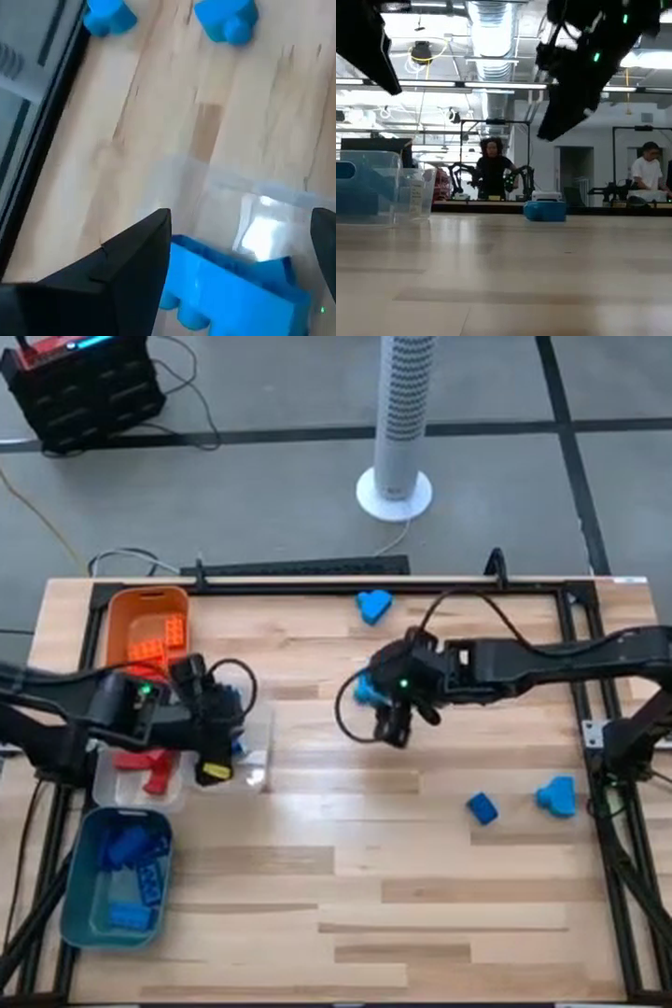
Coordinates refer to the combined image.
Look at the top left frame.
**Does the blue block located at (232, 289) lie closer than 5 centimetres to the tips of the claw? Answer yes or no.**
no

